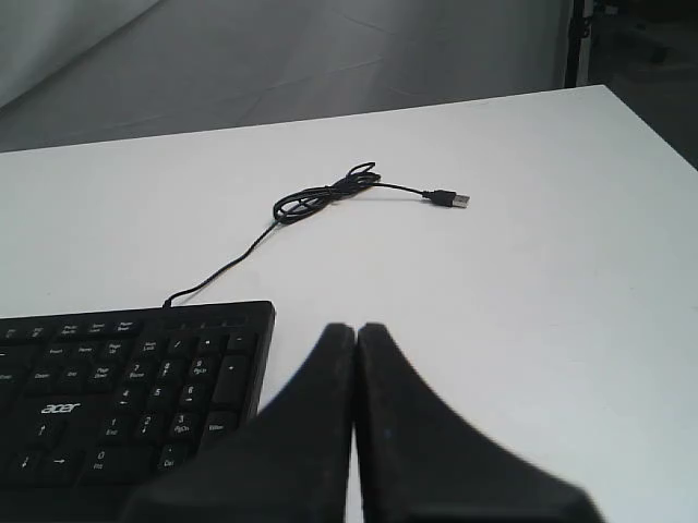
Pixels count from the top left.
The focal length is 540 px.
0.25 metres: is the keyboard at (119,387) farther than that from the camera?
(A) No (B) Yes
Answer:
(B)
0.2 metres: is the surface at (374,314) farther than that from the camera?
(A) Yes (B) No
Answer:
(A)
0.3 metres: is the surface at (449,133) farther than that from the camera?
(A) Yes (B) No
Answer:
(A)
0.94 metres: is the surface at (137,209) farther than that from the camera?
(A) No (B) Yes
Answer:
(A)
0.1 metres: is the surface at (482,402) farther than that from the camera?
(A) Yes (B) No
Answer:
(A)
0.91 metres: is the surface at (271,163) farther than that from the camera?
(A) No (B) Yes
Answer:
(A)
